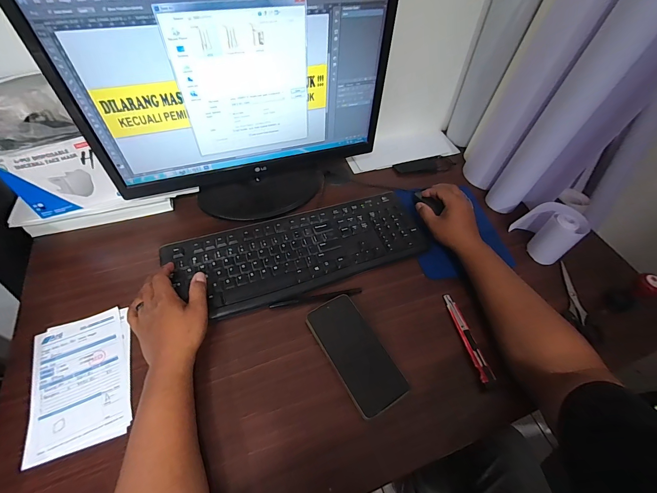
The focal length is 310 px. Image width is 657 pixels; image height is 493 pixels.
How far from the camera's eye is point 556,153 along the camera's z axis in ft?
1.731

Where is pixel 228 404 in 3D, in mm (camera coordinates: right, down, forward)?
(-131, 207, 398)

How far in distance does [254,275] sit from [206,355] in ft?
0.439

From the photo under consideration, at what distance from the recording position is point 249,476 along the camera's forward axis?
1.152ft

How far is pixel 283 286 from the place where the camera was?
19.04 inches

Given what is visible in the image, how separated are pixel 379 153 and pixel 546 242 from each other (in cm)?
51.8

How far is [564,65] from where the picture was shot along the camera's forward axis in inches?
17.98

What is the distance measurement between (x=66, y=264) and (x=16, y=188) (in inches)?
5.31

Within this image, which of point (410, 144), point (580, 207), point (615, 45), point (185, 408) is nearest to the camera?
point (185, 408)

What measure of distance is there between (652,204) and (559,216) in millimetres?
487

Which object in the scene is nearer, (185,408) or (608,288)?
(185,408)

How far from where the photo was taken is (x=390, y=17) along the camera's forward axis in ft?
1.403

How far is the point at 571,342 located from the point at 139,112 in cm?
64.6

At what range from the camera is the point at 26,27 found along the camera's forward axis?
1.019ft

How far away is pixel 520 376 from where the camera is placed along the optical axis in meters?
0.426

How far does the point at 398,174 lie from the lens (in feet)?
2.228

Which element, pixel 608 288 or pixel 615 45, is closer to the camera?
pixel 615 45

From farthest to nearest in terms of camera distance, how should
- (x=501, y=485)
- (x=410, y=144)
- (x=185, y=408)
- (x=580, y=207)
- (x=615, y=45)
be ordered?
(x=410, y=144) → (x=580, y=207) → (x=501, y=485) → (x=615, y=45) → (x=185, y=408)

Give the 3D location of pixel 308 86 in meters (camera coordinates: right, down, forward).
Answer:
(-0.031, -0.242, 0.461)

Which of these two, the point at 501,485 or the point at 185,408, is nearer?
the point at 185,408

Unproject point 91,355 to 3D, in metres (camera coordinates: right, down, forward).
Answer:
(-0.327, 0.150, 0.420)

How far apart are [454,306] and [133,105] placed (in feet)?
1.785

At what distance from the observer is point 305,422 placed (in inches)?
15.55
